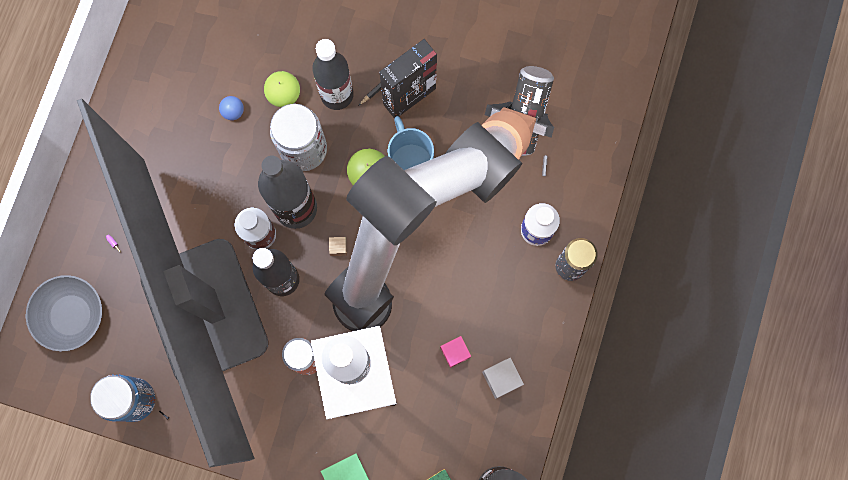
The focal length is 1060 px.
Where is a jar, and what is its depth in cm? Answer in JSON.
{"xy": [122, 398], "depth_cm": 167.1}
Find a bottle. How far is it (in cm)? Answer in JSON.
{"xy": [332, 76], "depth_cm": 174.1}
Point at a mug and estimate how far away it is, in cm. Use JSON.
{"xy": [410, 146], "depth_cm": 188.0}
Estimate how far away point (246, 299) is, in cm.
182.5
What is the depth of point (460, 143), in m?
1.439
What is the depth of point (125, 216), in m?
1.451
